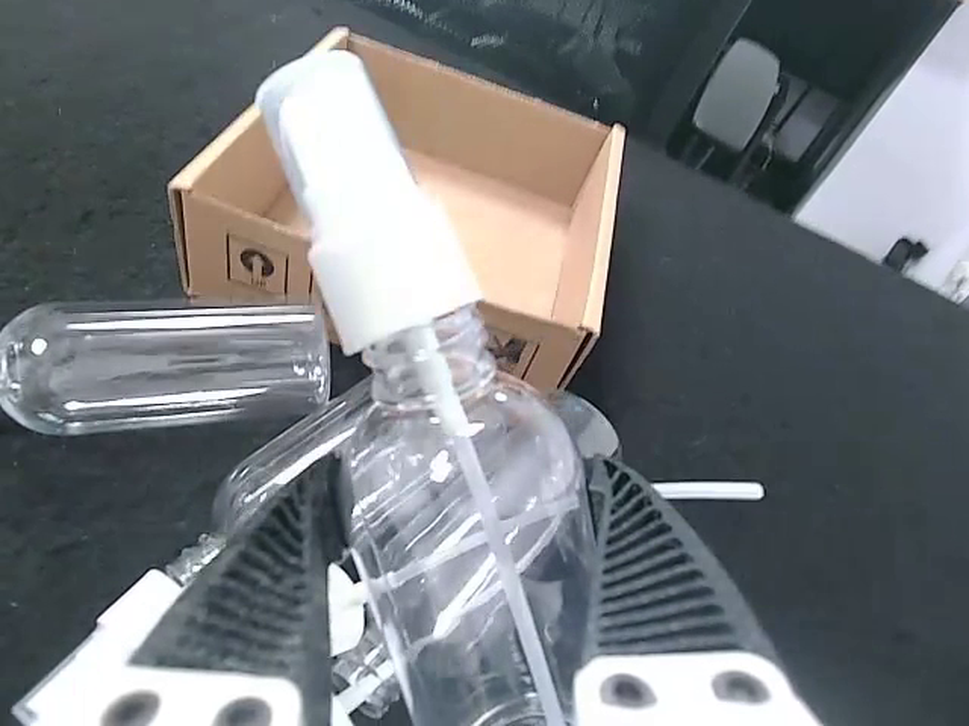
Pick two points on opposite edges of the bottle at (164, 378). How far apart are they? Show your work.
Actual size ≈ 3.8 cm
Edges: (163, 303), (165, 425)
Size in the image = √((165 - 163)² + (425 - 303)²) = 122 px
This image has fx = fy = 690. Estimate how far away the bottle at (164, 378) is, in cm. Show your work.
Distance from the camera = focal length × actual size / size in the image = 690 × 3.8 / 122 = 21.5 cm
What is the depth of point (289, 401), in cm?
22.2
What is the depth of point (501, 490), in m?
0.12
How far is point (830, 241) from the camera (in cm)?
41.2
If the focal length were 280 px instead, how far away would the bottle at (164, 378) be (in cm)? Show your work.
Distance from the camera = focal length × actual size / size in the image = 280 × 3.8 / 122 = 8.7 cm
